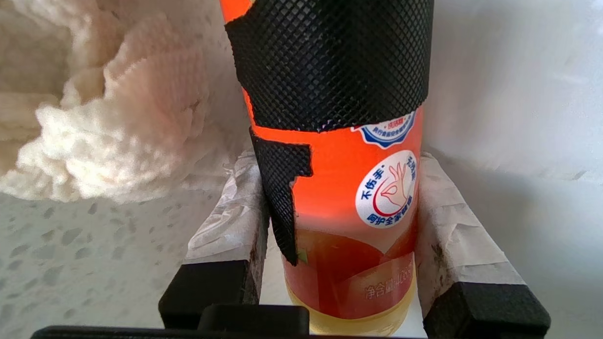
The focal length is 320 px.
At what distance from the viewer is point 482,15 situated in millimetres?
94

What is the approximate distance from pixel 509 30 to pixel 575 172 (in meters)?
0.055

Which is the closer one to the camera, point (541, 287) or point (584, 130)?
point (584, 130)

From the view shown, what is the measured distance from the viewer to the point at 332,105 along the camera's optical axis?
7.8 cm

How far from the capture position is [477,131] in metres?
0.115

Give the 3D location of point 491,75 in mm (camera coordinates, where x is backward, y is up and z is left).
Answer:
(-102, 31, -63)

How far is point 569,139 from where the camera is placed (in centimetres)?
10.1

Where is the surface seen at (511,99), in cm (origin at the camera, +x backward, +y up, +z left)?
(-10.3, 2.3, -7.0)

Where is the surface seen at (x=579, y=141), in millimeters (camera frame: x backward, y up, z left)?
(-100, 9, -90)

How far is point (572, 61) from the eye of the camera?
0.295ft

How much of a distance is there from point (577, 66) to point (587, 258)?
0.077 metres

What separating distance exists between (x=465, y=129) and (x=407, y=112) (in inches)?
1.79

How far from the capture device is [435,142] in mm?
126

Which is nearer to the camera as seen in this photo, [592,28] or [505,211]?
[592,28]

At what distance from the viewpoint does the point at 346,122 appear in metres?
0.080

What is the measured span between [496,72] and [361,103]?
0.055 meters

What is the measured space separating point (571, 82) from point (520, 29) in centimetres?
2.3

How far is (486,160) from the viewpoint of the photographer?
0.119 metres

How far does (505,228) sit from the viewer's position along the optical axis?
13.0cm

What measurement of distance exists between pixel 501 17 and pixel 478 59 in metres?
0.014

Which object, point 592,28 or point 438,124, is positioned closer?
point 592,28
